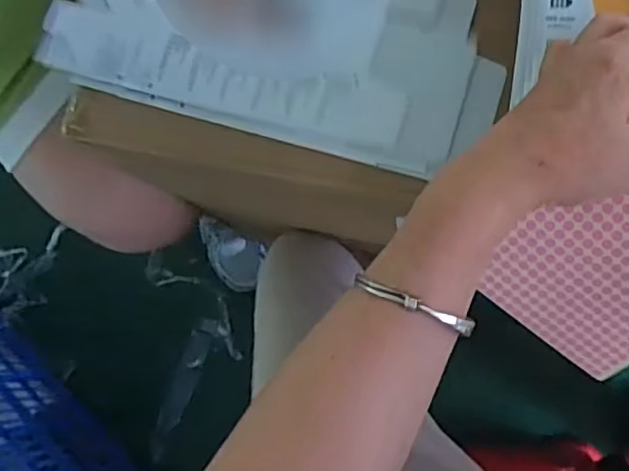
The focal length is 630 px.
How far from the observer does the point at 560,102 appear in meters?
0.259

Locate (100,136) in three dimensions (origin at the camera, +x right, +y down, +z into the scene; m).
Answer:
(-0.148, -0.072, 0.478)

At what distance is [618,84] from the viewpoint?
25.0 cm

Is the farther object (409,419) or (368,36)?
(368,36)

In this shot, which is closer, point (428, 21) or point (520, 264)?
point (520, 264)

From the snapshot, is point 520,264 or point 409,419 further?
point 520,264

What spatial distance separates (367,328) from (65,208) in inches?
20.43

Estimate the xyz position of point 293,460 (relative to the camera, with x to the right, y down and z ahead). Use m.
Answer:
(-0.006, 0.091, 0.268)

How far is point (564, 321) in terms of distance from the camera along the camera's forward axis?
0.346 meters

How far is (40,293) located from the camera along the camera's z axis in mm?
1287

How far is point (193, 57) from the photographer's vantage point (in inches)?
17.75

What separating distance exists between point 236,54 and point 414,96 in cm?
12.8

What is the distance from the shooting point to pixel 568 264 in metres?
0.325

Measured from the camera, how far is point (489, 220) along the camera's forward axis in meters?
0.261

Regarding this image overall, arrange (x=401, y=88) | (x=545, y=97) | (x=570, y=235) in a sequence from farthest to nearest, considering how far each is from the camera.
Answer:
(x=401, y=88) > (x=570, y=235) > (x=545, y=97)

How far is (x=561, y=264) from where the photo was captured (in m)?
0.327

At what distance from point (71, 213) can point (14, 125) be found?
0.351 feet

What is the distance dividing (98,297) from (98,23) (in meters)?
0.974

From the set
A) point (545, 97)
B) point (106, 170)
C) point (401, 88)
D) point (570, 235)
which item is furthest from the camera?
point (106, 170)

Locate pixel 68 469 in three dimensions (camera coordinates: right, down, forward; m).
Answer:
(-0.339, 0.329, 0.996)

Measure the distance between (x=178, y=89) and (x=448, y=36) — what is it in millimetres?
191

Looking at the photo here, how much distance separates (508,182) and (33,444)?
927 millimetres

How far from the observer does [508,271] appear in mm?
341
